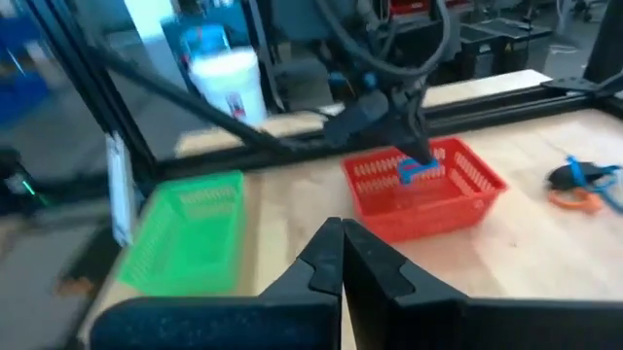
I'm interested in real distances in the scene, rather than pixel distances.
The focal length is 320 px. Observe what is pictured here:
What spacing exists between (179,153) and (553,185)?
1.923ft

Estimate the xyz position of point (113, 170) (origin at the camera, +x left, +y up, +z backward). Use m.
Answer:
(0.287, 0.010, -0.451)

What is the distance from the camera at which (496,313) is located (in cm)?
3.5

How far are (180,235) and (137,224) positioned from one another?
3.67 inches

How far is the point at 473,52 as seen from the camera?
5.929 ft

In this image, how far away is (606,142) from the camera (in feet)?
1.402

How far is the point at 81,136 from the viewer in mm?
2916

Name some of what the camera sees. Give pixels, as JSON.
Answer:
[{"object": "blue rubber band", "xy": [419, 170]}]

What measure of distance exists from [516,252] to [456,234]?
58 mm

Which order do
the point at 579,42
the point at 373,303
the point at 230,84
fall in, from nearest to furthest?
the point at 373,303 < the point at 230,84 < the point at 579,42

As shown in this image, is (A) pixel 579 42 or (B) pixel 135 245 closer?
(B) pixel 135 245

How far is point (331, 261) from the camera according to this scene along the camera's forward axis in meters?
0.073

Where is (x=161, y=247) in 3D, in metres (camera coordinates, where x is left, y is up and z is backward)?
(0.181, -0.083, -0.375)

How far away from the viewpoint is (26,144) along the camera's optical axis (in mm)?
2953

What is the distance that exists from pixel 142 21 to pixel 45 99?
1.639 m

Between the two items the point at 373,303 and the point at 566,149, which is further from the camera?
the point at 566,149

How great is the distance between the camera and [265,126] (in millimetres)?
631

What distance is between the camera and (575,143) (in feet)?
1.433
